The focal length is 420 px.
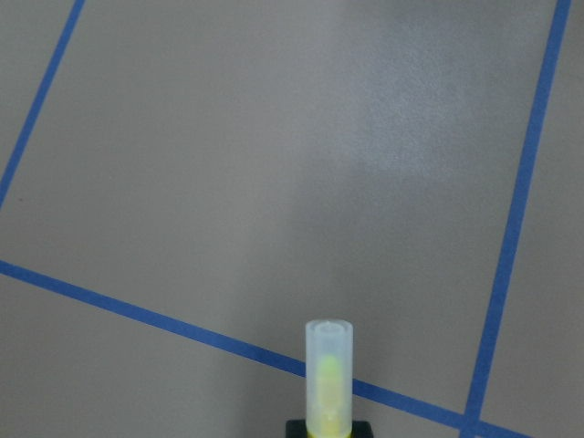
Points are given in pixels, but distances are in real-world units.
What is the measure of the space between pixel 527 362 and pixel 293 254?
0.175 m

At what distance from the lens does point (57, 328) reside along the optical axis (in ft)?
1.083

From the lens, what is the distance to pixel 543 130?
1.009ft

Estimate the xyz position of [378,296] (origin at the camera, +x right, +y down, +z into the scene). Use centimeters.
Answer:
(6.2, 5.6, 30.2)

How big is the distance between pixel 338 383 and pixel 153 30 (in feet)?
1.136

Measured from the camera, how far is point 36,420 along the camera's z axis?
31.9 centimetres

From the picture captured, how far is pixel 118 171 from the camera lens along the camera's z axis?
13.68 inches

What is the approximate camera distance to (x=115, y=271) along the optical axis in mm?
332

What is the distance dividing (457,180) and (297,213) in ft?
0.397

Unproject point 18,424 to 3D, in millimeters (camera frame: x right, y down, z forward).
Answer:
(-210, 159, 320)

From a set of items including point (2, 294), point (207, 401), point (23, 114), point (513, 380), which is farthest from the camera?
point (23, 114)

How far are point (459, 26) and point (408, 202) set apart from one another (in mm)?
147

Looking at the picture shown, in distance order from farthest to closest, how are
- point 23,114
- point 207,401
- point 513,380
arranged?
point 23,114
point 207,401
point 513,380

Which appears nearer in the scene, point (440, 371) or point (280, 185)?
point (440, 371)

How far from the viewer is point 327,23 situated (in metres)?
0.346

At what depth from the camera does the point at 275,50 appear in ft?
1.141

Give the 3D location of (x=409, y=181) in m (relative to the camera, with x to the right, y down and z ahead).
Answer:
(0.087, -0.027, 0.314)

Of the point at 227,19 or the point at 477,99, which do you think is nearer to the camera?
the point at 477,99

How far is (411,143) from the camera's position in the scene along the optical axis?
12.55 inches

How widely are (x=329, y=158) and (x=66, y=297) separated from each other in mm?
236

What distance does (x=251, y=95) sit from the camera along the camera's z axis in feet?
1.126

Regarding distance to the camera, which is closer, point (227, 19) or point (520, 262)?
point (520, 262)

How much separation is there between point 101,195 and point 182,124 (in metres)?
0.088
